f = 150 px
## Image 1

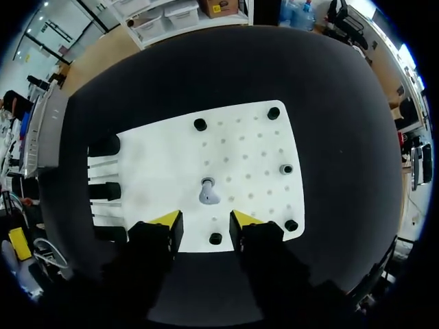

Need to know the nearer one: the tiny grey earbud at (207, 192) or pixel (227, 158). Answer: the tiny grey earbud at (207, 192)
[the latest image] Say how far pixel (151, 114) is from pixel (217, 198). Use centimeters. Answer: 13.8 cm
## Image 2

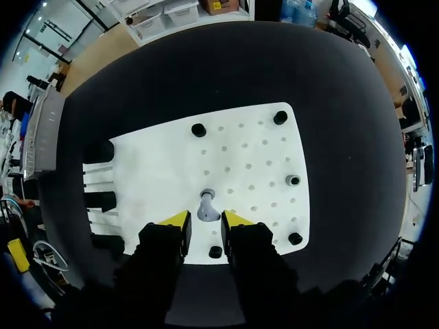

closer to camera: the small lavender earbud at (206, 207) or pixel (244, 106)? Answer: the small lavender earbud at (206, 207)
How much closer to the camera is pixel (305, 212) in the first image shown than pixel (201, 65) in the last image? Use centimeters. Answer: 2.5 cm
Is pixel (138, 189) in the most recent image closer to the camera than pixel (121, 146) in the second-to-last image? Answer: yes
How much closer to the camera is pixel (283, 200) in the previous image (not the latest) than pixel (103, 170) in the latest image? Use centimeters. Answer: 2.3 cm
